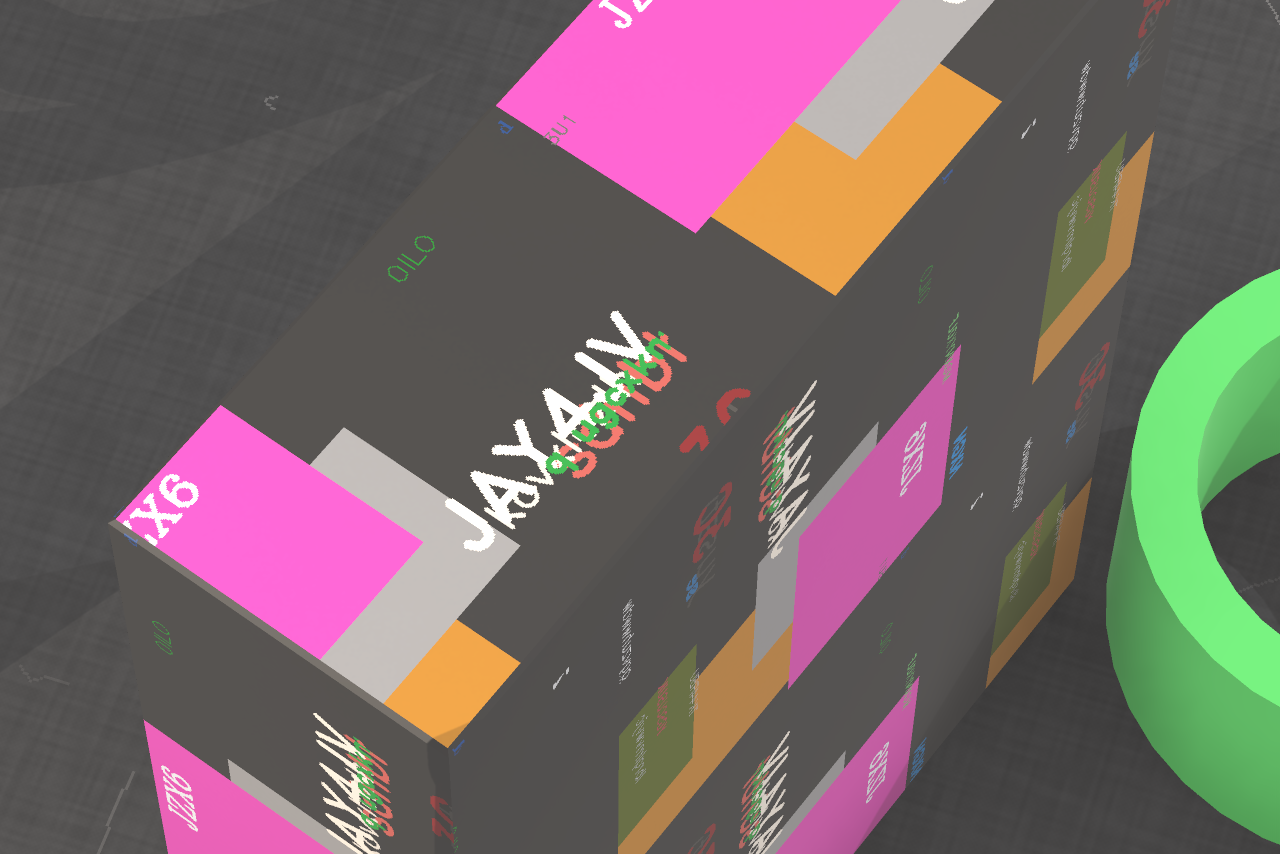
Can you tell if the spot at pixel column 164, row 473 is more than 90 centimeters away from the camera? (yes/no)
No.
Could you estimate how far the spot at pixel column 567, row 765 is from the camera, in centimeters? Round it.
About 68 centimeters.
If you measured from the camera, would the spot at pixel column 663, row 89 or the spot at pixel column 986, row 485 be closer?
The spot at pixel column 663, row 89.
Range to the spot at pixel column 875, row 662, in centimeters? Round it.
About 79 centimeters.
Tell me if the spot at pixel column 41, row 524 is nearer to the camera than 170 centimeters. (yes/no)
Yes.
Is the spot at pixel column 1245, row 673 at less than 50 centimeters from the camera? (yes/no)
No.
